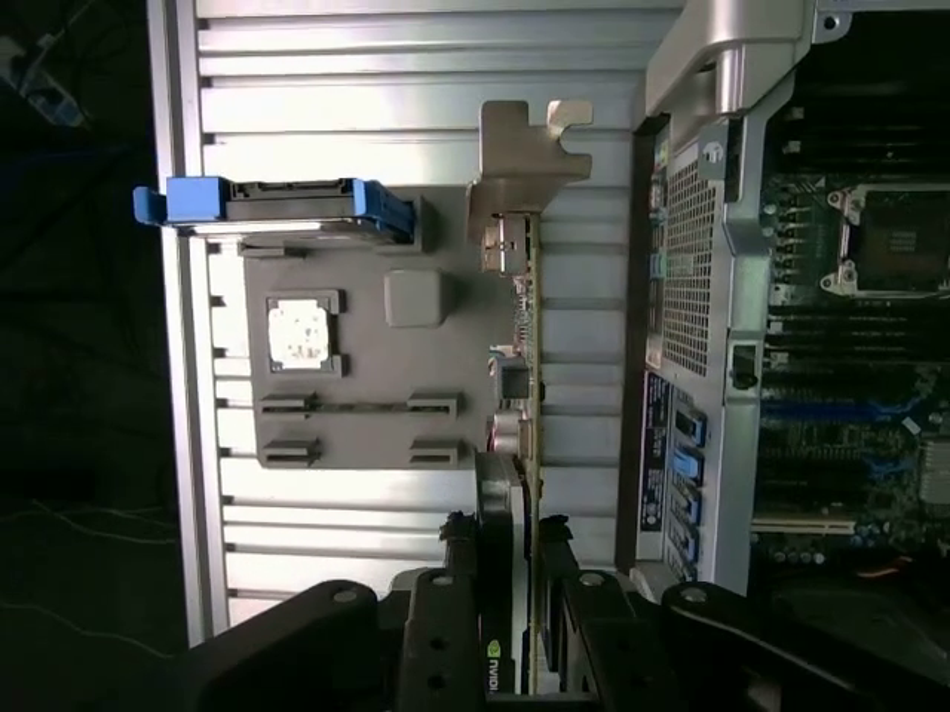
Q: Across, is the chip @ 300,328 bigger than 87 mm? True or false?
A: false
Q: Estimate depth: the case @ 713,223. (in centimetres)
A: 27.7 cm from the camera.
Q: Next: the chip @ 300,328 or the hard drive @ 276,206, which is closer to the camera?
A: Going with the hard drive.
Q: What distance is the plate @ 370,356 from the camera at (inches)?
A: It's 17.3 in away.
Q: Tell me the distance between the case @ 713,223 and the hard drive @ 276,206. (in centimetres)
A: 20.8 cm
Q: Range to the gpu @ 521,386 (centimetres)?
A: Approximately 15.5 cm.
